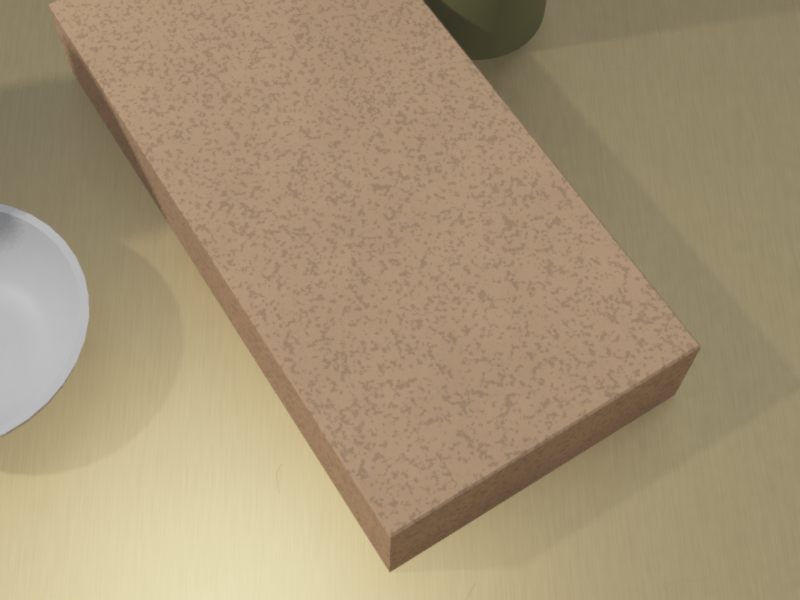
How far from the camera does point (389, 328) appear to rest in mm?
427

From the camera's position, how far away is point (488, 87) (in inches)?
18.51

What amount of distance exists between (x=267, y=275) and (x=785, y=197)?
21.0 centimetres

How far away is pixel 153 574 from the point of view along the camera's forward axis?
43.4 centimetres

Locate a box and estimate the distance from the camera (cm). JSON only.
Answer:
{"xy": [382, 245], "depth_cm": 44.0}

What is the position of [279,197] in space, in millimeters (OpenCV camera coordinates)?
(-42, -36, 448)

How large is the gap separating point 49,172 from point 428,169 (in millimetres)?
156

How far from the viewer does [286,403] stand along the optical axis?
0.451 m

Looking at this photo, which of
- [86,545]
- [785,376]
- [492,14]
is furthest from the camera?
[492,14]

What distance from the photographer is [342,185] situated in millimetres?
451

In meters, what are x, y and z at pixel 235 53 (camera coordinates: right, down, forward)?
(-0.061, -0.091, 0.475)

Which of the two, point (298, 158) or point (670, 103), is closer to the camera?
point (298, 158)

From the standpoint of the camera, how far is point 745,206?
0.501 metres

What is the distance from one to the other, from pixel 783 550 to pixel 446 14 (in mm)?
239

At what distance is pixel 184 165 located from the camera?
45.4cm

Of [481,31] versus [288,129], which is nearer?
[288,129]

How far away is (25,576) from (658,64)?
316 millimetres

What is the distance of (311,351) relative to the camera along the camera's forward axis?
0.423 meters
